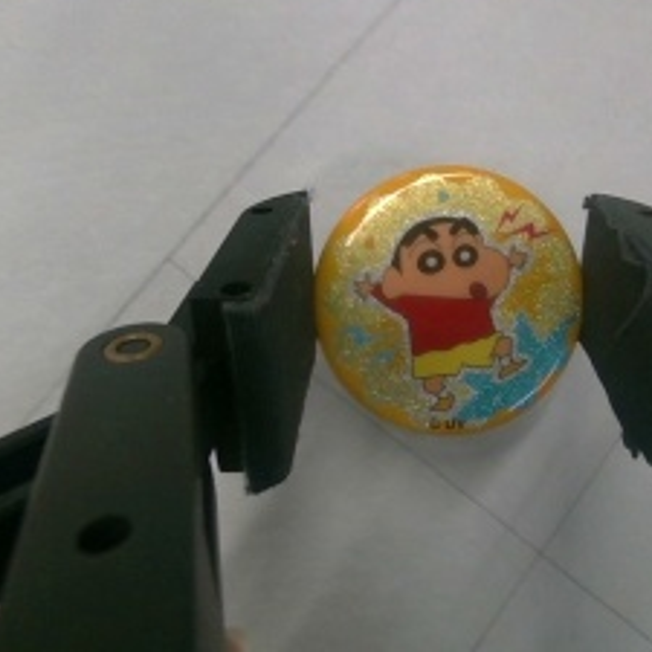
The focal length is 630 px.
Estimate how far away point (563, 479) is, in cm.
12.1
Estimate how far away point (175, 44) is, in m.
0.13
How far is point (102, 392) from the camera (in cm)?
6.7
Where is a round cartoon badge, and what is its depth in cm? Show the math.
Location: (450, 268)
Edges: (317, 298), (581, 298)
Apparent size = 581 - 317 = 264 px
Physical size ≈ 4.0 cm
Distance from the camera = focal length · physical size / apparent size = 630 · 4.0 / 264 = 9.5 cm
